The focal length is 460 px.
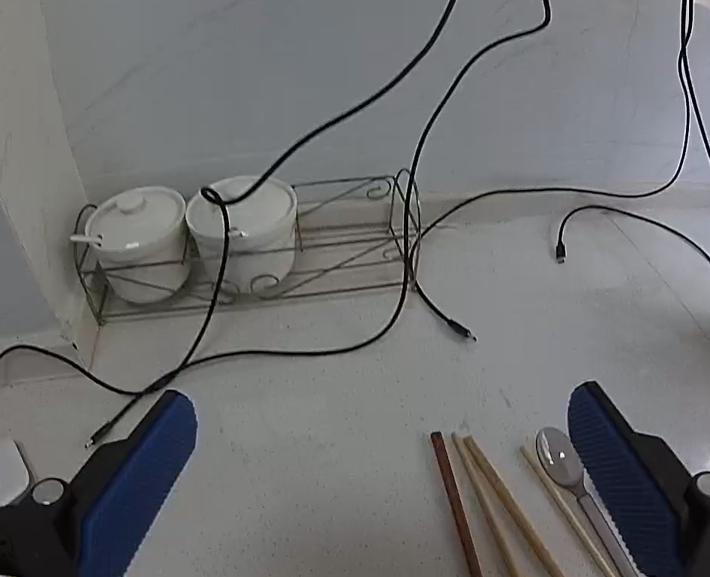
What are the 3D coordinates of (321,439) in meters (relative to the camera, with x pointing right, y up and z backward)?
(-0.025, -0.110, -0.324)

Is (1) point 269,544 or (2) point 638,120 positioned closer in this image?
(1) point 269,544

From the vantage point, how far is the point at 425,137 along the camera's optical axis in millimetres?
447

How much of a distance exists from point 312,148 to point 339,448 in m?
0.28

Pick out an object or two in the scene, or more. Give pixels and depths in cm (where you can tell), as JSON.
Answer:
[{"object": "metal spoon", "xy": [587, 499]}, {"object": "white tabletop", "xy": [317, 515], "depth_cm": 28.1}, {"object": "wire rack", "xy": [347, 252]}]

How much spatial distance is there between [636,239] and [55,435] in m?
0.66

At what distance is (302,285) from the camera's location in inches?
17.39

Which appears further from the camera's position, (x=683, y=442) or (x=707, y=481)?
(x=683, y=442)

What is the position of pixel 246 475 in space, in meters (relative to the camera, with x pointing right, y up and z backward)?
(-0.077, -0.132, -0.300)

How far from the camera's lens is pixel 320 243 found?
480 millimetres

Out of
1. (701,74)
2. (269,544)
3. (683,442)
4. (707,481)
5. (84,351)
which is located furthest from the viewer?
(701,74)

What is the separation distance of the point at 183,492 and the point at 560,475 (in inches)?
10.45

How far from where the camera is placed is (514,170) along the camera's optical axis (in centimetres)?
49.1

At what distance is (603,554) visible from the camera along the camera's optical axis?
0.24 meters

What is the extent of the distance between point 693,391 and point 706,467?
0.08 meters

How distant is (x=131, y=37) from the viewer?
1.070 ft

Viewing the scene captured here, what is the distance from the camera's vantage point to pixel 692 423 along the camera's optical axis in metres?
0.31

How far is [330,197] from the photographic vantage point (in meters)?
0.47
